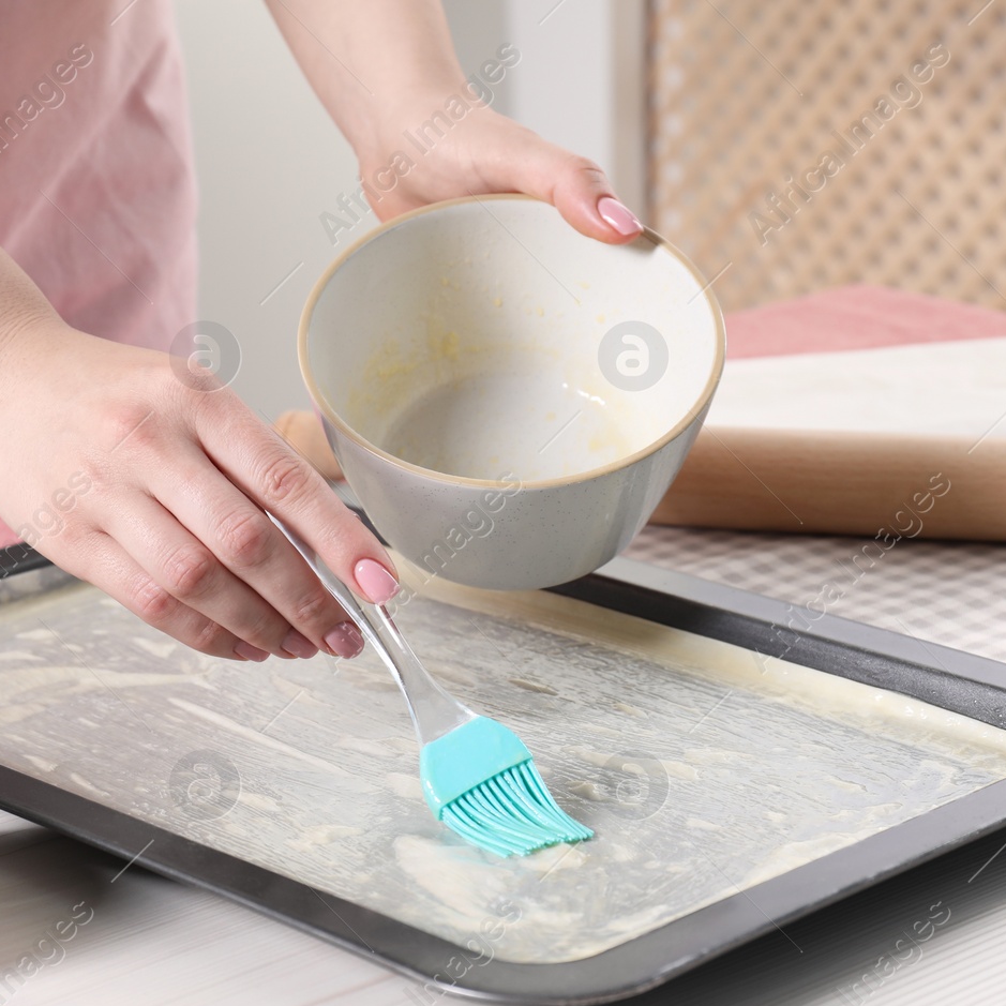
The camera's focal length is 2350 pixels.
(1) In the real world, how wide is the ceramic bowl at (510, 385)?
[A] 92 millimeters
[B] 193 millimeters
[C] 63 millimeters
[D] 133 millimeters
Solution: D
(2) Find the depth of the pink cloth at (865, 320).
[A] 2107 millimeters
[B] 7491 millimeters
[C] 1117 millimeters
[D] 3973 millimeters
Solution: C
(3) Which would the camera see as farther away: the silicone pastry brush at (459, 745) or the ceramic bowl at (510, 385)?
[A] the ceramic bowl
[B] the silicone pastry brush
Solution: A
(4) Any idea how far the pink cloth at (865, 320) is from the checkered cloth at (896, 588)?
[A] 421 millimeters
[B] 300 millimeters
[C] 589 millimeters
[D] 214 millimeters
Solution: B
